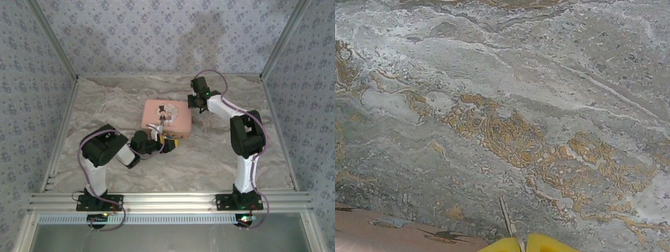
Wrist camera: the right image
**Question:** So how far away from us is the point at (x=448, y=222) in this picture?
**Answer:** 6.8 in

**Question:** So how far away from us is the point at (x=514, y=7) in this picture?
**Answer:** 7.9 in

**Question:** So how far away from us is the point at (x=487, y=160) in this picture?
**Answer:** 7.1 in

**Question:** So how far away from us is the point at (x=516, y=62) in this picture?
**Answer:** 7.6 in

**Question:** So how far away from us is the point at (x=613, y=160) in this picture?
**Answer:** 6.8 in

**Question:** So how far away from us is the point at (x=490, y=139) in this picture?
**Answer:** 7.2 in

